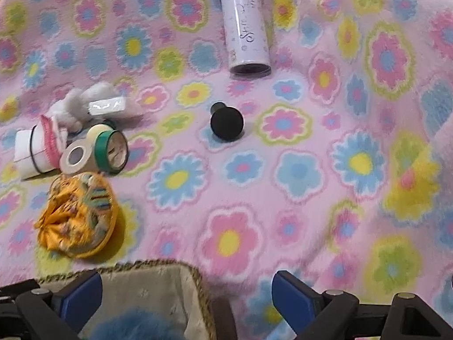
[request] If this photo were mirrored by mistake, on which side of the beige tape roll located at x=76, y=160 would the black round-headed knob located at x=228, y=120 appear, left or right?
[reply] left
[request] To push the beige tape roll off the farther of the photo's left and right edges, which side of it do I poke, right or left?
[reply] left
